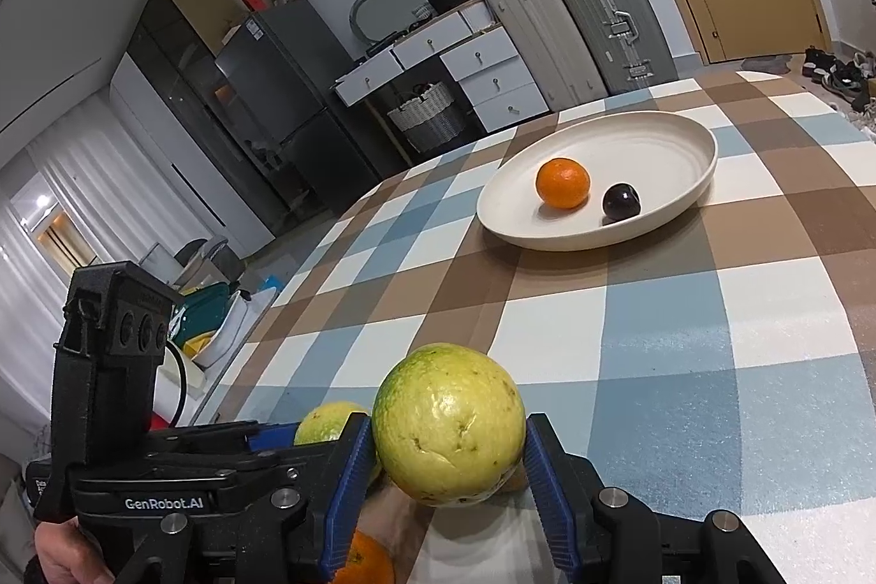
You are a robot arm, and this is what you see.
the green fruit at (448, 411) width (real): 4.3 cm
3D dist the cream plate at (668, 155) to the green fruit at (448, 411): 27.9 cm
